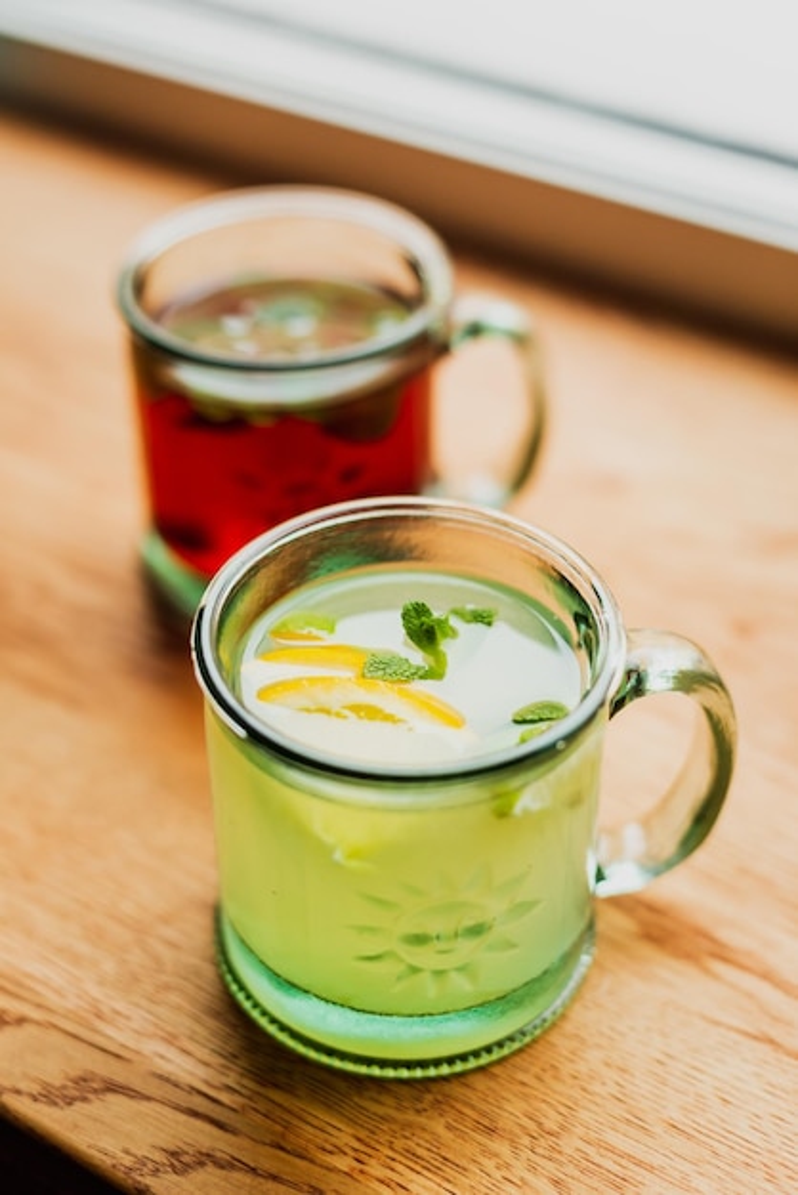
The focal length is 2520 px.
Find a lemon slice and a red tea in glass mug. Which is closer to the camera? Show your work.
Lemon slice: pixel (361, 701), depth: about 50.8 cm
Red tea in glass mug: pixel (294, 367), depth: about 59.5 cm
Comparison: 50.8 < 59.5
Closer: lemon slice
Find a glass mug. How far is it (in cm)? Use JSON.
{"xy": [438, 840], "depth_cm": 48.6}
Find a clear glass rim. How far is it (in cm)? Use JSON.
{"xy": [398, 772], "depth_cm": 47.3}
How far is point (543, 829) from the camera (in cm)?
49.8
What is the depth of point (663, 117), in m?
0.80
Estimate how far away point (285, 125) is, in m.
0.85
